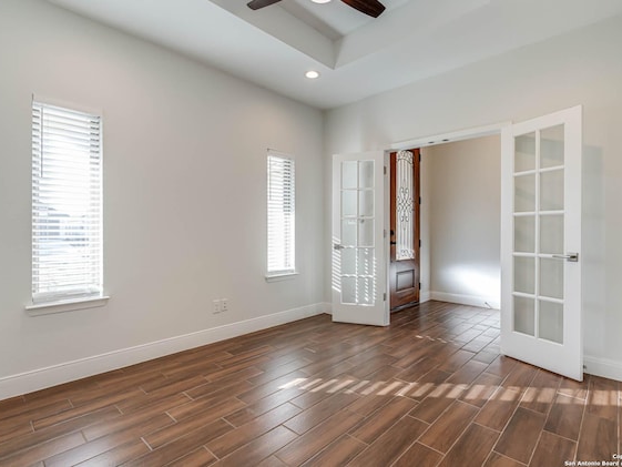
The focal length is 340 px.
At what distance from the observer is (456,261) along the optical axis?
5.70 meters

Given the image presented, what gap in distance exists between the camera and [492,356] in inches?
128

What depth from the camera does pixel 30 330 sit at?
248 centimetres

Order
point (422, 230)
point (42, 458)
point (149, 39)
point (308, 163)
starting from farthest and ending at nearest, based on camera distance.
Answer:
point (422, 230), point (308, 163), point (149, 39), point (42, 458)

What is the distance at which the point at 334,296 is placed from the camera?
4.58 m

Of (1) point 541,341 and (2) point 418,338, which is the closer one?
(1) point 541,341

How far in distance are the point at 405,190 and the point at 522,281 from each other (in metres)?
2.52

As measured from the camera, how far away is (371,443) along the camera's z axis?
75.2 inches

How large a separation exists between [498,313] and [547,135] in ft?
9.35

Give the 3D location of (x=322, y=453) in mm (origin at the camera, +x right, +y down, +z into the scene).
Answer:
(58, 1183, 1818)

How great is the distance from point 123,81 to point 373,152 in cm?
285

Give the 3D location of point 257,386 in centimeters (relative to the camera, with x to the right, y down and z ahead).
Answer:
(-42, 119, 260)

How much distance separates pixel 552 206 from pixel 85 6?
420 centimetres

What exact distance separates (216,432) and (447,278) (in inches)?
189

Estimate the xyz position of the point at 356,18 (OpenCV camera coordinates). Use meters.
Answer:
(0.44, -2.08, 3.27)

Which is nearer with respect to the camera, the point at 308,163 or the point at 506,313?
the point at 506,313

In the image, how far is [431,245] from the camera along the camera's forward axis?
6.02 metres

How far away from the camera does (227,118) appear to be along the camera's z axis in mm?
3771

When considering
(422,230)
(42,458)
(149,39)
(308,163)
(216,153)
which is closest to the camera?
(42,458)

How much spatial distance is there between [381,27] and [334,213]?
221 cm

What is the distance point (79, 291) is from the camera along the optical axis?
273 centimetres

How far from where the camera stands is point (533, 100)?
322cm

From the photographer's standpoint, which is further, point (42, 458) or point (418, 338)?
point (418, 338)
